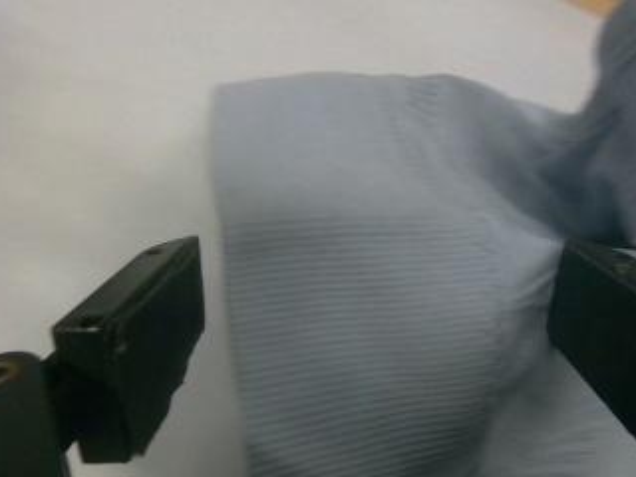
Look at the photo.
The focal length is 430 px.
> What distance separates the cloth at pixel (380, 269) from the camera? Reply in plain English.
The depth is 13.3 cm.
> which one closer to camera, the spot at (479, 454) or the spot at (517, 239)? Reply in plain English.
The spot at (479, 454), it seems.
> distance from camera to the spot at (454, 263)? Reply in plain English.
That's 13.2 cm.
> Which is the more distant of the spot at (120, 416) and the spot at (398, 94)? Reply in plain English.
The spot at (398, 94) is further away.
> Tell me how far it is between the cloth at pixel (380, 269) and the spot at (454, 263). Reply in plain English.
They're about 2.3 cm apart.
> How far back from the lens is the spot at (315, 175)? Reply in plain English.
It's about 16.1 cm away.
> In this picture, how far from the camera is the spot at (30, 138)? Reply in plain English.
Somewhere near 17.1 cm.
